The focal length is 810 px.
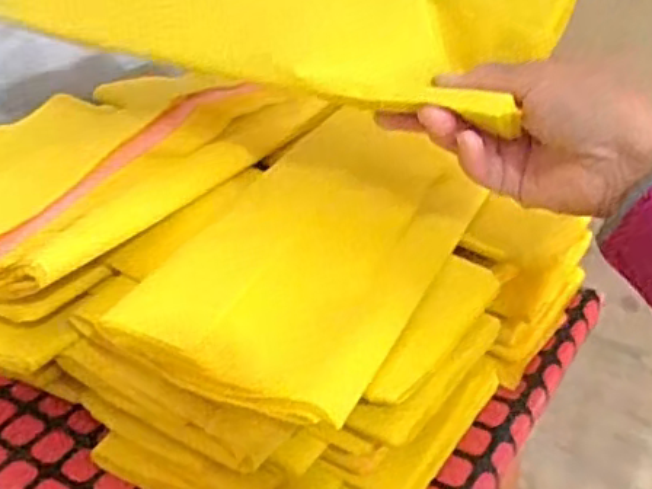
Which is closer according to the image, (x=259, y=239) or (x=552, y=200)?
(x=552, y=200)

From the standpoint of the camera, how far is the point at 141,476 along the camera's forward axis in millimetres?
447

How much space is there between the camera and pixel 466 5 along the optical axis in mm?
423

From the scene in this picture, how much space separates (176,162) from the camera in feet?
1.62

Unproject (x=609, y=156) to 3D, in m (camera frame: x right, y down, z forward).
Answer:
(0.128, -0.040, 0.363)

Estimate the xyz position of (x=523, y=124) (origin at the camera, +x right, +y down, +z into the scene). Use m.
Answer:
(0.093, -0.057, 0.381)

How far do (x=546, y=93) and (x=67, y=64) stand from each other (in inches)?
20.69

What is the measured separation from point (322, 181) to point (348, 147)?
0.134ft

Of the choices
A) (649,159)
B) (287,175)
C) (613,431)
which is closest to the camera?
(649,159)

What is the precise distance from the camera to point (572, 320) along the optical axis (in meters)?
0.55

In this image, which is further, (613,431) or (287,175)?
(613,431)

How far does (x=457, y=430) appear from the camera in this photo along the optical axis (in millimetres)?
452

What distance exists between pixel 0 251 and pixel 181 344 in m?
0.12

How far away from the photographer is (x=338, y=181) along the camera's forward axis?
491mm

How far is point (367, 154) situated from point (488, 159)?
115 millimetres

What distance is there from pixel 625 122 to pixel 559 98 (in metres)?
0.03

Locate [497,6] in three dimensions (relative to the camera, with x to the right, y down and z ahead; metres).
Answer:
(0.087, -0.121, 0.412)

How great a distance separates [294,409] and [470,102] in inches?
6.72

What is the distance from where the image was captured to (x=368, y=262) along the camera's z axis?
43.4 cm

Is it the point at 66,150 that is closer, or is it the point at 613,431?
the point at 66,150

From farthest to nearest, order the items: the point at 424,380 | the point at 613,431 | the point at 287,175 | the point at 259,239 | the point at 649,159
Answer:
the point at 613,431 → the point at 287,175 → the point at 259,239 → the point at 424,380 → the point at 649,159

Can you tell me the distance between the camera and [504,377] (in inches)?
19.72

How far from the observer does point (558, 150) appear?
37.5 centimetres
